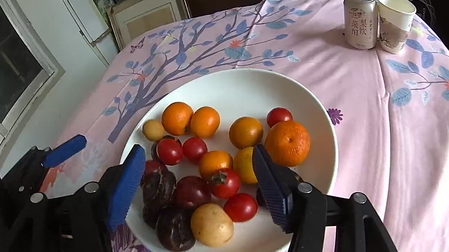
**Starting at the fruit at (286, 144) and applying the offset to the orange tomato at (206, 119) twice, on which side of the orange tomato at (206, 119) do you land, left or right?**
left

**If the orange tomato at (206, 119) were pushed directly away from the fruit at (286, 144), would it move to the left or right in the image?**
left

